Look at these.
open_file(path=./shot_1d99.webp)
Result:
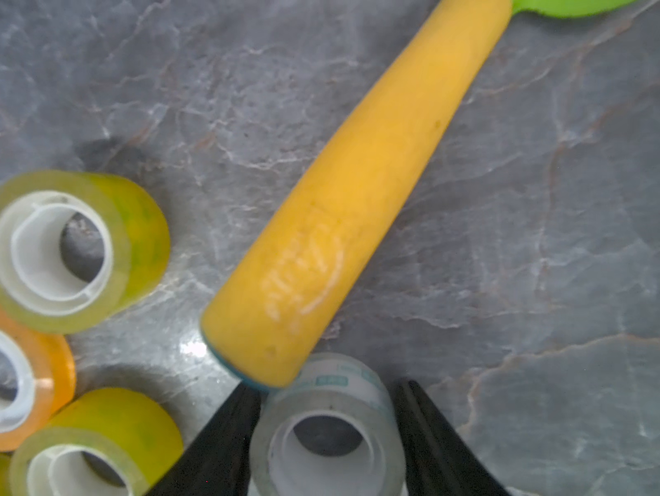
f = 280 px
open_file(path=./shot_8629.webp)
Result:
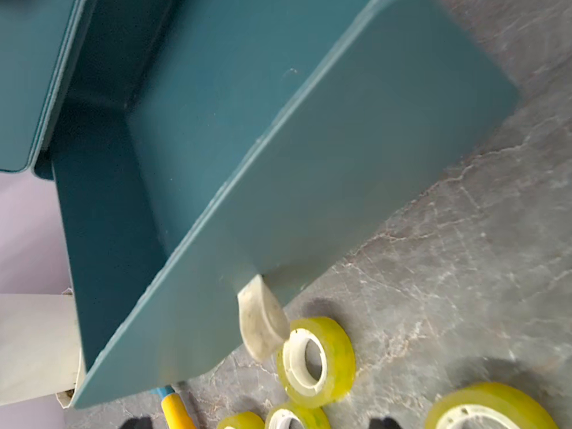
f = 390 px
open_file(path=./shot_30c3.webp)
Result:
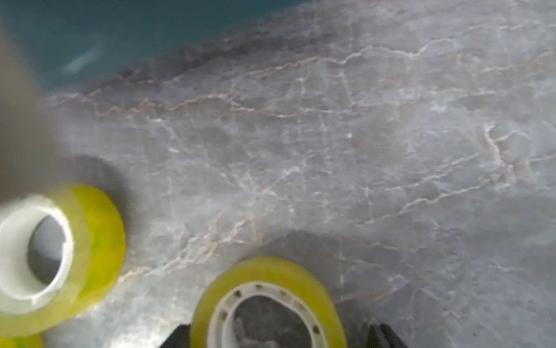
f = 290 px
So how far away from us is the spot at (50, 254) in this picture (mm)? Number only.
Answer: 108
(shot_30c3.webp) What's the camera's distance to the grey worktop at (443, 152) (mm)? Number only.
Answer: 104
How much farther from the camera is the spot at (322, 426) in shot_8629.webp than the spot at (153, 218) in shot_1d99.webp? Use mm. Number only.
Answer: 142
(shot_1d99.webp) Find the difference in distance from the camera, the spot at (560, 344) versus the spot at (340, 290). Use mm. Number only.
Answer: 35
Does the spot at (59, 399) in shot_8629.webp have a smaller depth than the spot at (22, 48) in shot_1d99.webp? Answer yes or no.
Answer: no
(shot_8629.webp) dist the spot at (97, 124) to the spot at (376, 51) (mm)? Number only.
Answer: 223
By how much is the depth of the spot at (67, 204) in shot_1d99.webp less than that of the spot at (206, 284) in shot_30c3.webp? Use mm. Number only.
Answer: 24
